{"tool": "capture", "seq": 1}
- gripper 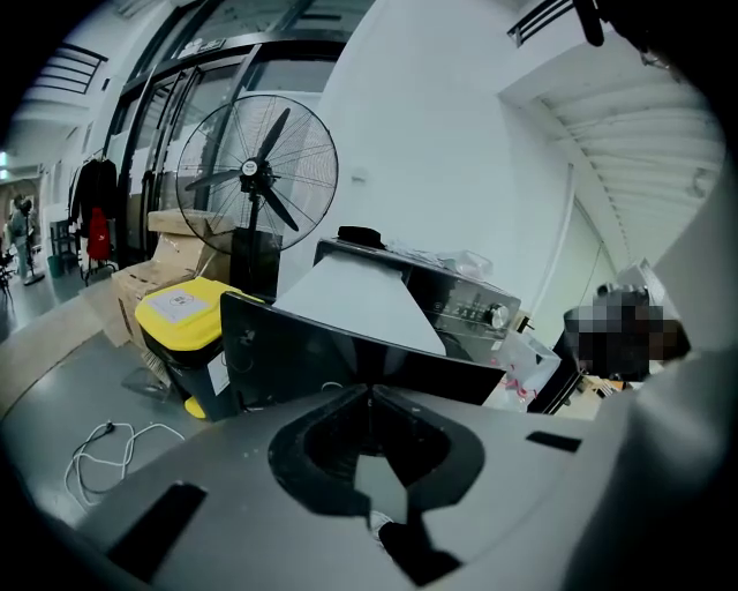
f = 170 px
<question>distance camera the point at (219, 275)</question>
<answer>About 40.4 inches.</answer>
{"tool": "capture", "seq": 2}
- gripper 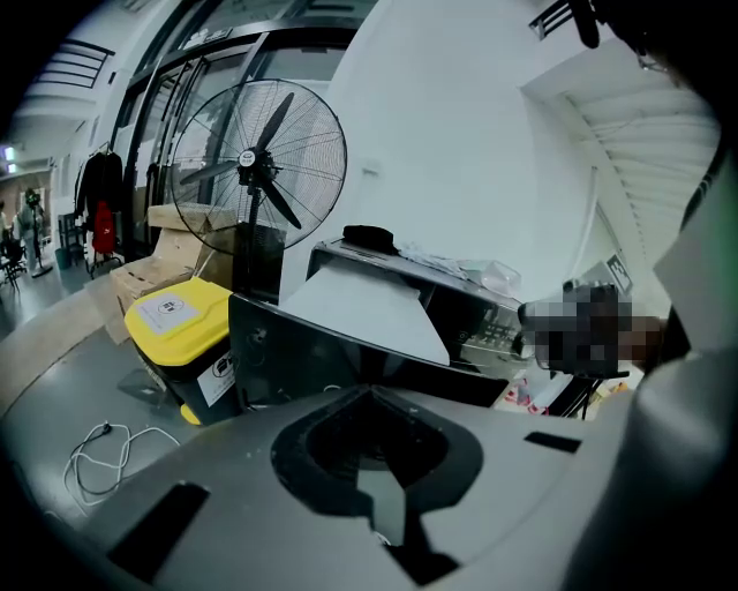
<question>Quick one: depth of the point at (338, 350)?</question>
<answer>About 4.3 inches.</answer>
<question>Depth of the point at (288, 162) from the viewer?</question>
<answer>About 24.1 inches.</answer>
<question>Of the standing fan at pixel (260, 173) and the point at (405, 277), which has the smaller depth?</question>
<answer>The point at (405, 277).</answer>
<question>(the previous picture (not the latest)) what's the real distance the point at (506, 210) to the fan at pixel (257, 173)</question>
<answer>About 65.2 inches.</answer>
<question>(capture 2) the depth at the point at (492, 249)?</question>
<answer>About 39.8 inches.</answer>
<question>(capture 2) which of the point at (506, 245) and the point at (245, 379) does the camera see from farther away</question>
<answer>The point at (506, 245).</answer>
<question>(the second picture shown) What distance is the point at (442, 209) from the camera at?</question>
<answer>About 36.2 inches.</answer>
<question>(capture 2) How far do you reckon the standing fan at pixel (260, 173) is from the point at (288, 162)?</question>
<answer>About 5.4 inches.</answer>
